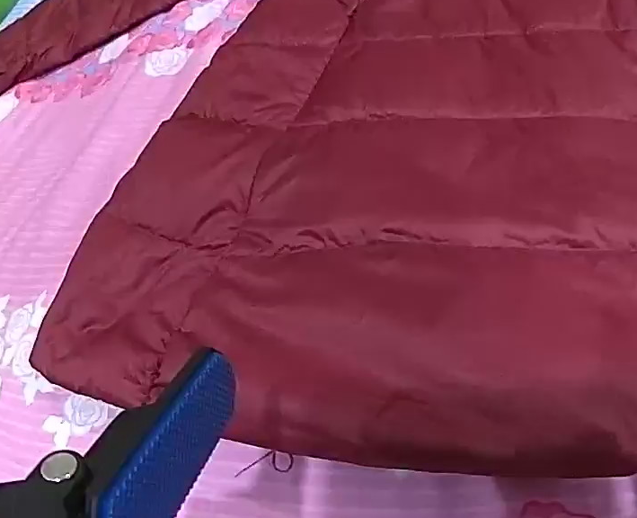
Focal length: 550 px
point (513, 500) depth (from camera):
15.7 cm
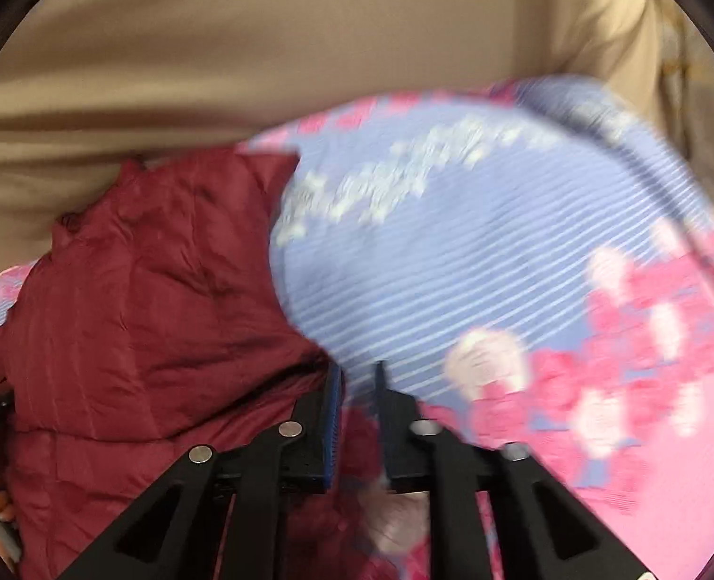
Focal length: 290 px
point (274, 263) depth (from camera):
16.6 cm
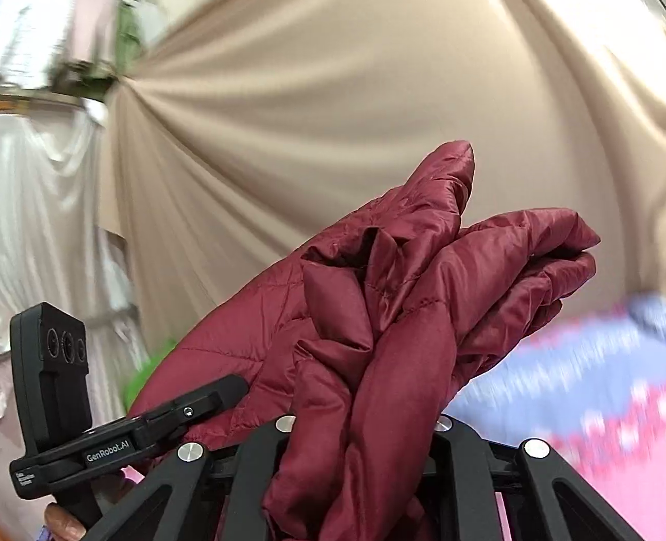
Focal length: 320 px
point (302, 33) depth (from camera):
49.7 cm
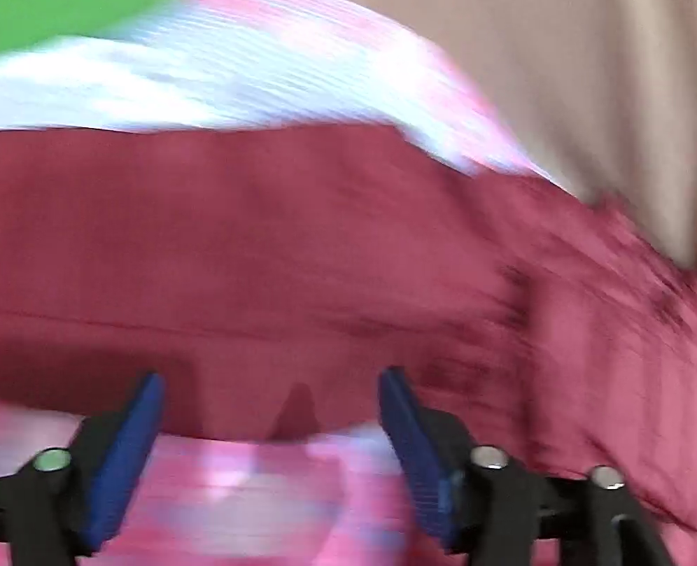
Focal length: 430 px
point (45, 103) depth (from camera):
19.4 cm
